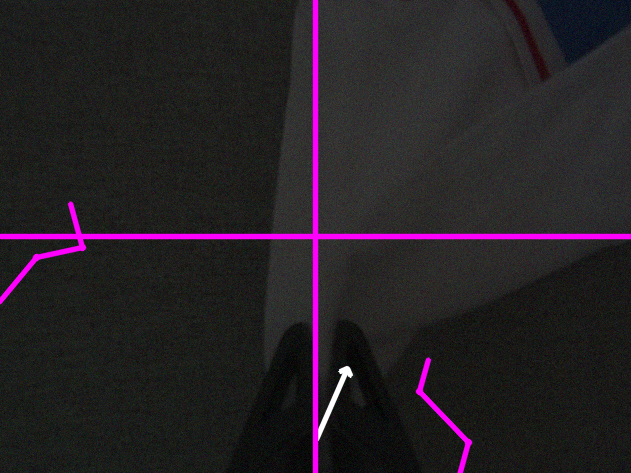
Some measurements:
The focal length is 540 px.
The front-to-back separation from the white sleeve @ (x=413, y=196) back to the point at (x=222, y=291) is 2.2 centimeters.
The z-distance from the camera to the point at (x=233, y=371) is 14.3 centimeters.
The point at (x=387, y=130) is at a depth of 13.5 centimeters.
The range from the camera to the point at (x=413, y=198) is 12.4 centimeters.
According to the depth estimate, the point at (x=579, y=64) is 13.6 centimeters from the camera.
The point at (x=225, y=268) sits 14.7 centimeters from the camera.
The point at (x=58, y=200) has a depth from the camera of 14.2 centimeters.
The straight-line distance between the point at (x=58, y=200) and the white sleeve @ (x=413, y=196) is 8.9 centimeters.
